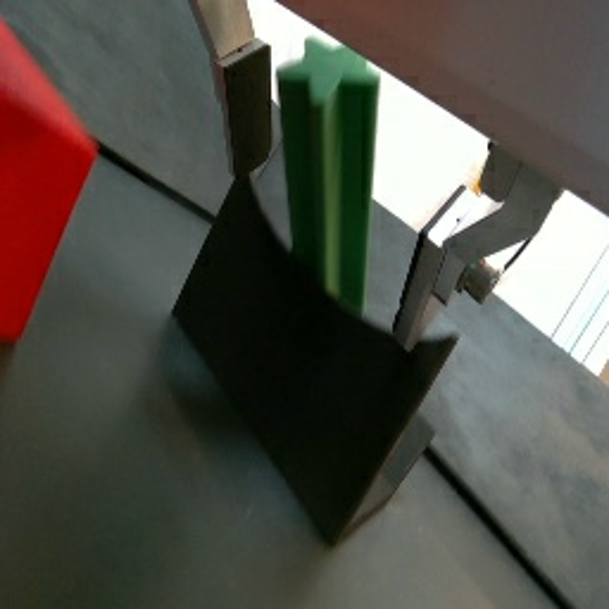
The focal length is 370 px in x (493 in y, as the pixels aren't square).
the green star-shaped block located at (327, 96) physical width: 32 millimeters
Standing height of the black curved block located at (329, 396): 62 millimeters
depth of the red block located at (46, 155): 91 millimeters
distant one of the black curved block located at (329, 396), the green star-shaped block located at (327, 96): The black curved block
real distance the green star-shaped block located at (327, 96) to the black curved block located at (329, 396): 83 millimeters
